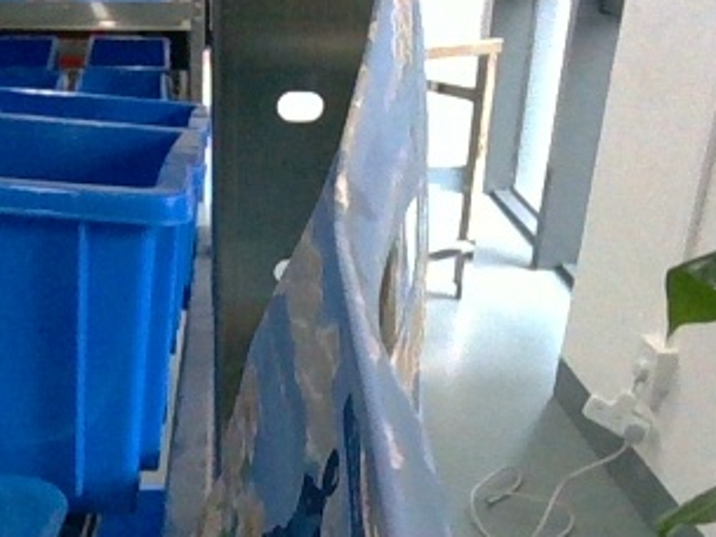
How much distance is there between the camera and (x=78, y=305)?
431mm

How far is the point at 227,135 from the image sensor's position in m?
0.272

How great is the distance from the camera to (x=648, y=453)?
187.3cm

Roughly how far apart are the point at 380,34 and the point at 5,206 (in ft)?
1.026

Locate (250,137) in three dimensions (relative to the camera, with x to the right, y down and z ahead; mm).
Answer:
(-31, -37, 273)

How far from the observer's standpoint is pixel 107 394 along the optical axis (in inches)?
17.75

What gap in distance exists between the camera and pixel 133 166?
0.762 metres

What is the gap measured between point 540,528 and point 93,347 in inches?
62.73

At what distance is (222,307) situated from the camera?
0.298 metres

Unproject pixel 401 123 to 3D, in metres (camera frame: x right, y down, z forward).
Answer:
(0.006, -0.021, 0.140)

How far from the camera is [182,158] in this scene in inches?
21.08

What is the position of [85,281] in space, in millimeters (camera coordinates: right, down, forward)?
(-126, 6, 431)

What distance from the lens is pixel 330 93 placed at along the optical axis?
27.0 centimetres

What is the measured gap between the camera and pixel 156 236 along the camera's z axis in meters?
0.438
